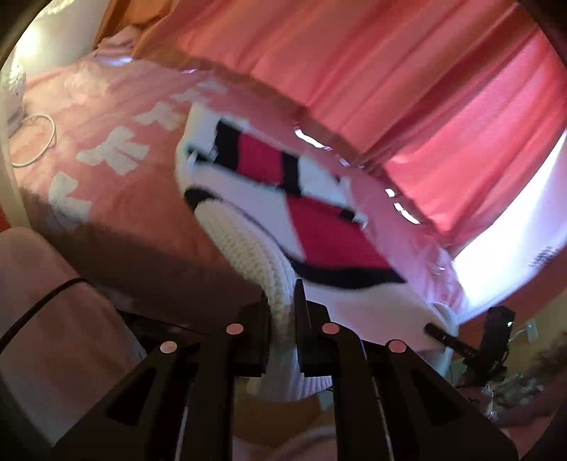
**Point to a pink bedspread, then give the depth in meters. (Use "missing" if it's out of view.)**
column 117, row 184, 0.217 meters

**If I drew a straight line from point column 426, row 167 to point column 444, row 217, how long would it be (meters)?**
0.342

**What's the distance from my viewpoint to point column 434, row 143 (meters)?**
0.703

